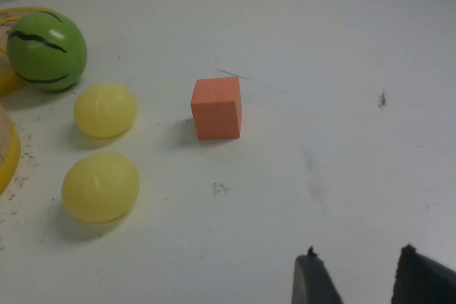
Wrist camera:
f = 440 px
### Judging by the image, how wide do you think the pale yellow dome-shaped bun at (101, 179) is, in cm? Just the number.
5

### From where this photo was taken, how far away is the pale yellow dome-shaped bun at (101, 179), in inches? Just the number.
11

